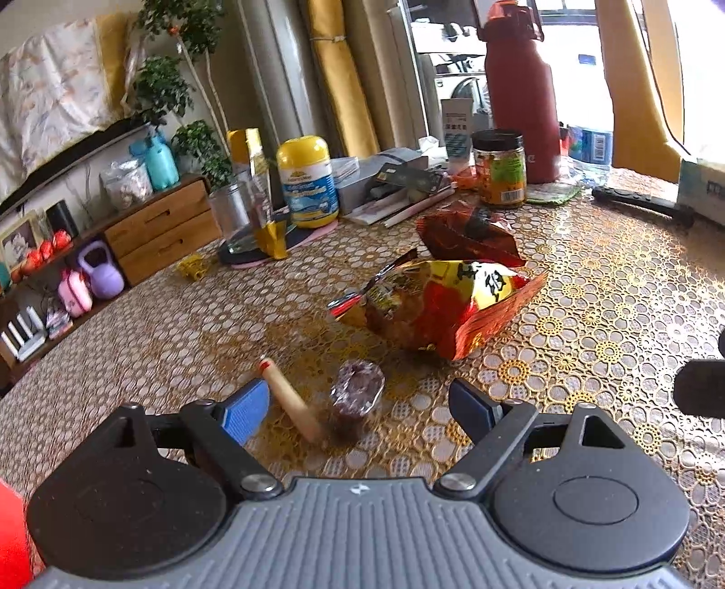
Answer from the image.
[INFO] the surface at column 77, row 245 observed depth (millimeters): 1047
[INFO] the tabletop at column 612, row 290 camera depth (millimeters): 207
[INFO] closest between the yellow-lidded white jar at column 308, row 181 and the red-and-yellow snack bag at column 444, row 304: red-and-yellow snack bag
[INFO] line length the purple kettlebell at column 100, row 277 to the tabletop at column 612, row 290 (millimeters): 1600
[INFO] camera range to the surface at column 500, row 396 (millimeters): 167
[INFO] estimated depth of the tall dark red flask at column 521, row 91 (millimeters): 331
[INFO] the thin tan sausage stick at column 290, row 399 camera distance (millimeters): 184
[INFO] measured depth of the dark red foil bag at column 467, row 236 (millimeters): 223
